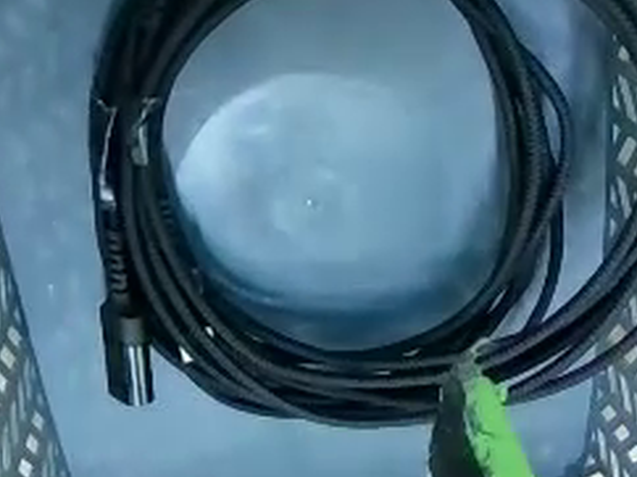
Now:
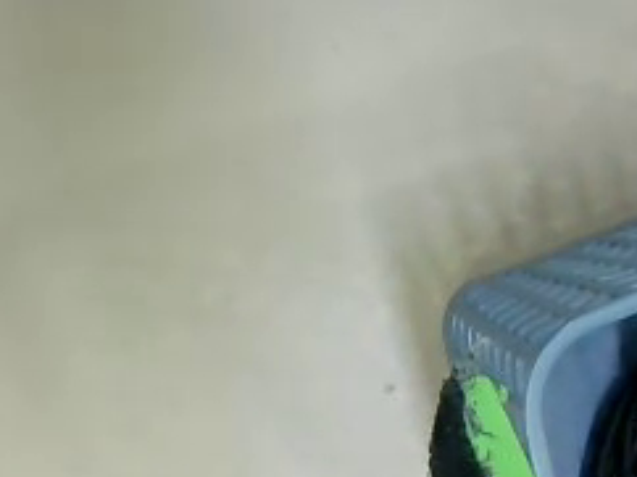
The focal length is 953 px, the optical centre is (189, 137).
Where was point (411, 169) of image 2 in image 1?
out of view
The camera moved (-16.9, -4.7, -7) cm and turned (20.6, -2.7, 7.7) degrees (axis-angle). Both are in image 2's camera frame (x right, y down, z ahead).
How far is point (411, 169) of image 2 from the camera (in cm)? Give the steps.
Same point in image 1: out of view, so can't triangulate
Depth by eye ~ 35.0 cm
